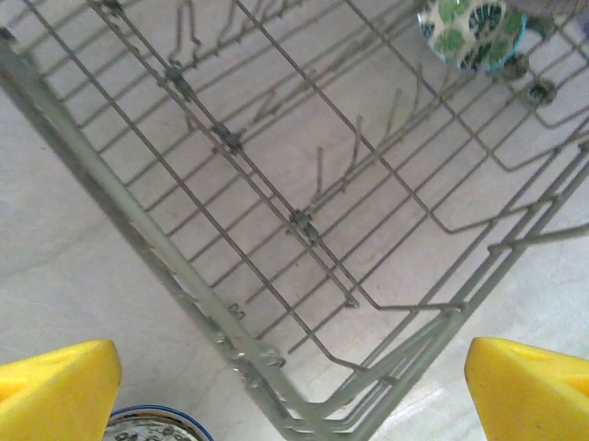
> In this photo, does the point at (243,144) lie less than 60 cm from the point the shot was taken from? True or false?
true
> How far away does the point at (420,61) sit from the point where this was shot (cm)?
approximately 43.6 cm
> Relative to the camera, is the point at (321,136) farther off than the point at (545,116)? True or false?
false
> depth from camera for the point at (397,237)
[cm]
approximately 38.3 cm
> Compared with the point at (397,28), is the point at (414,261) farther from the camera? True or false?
false
